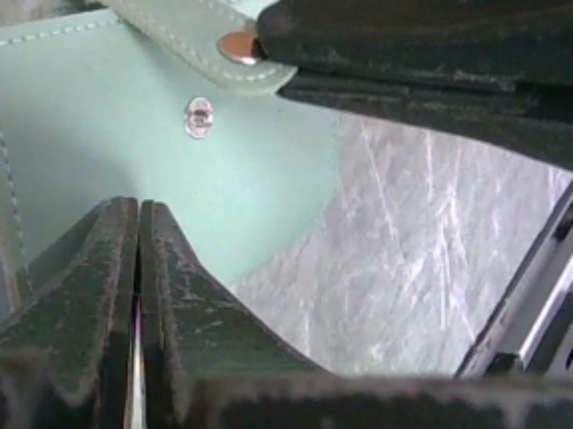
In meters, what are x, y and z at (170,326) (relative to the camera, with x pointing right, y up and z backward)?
(-0.013, -0.012, -0.085)

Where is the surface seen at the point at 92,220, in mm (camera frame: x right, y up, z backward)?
(-35, -1, -139)

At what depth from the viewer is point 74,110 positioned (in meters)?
0.137

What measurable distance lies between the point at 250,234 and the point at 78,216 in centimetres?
5.7

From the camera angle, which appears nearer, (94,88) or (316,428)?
(316,428)

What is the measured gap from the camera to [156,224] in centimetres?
12.7

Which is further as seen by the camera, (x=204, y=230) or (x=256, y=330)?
(x=204, y=230)

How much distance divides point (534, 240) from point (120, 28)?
32.1cm

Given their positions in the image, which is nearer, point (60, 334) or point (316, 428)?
point (316, 428)

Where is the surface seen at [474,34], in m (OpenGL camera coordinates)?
(0.028, 0.027, -0.121)

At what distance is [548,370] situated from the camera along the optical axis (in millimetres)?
418

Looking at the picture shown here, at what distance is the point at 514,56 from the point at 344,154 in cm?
14.9

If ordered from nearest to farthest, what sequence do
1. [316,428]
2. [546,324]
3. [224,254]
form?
[316,428]
[224,254]
[546,324]

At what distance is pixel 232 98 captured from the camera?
0.171m

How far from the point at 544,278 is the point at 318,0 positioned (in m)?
0.337

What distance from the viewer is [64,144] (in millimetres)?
135

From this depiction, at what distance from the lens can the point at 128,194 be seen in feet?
0.488

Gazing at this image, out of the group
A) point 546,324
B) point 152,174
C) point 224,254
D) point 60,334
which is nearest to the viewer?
point 60,334

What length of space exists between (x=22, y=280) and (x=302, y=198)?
8.9 cm

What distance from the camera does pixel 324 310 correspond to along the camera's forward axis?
0.263 meters

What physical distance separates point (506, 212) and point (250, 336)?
1.063 feet

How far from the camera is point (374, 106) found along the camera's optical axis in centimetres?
14.0

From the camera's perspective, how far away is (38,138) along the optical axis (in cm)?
13.1
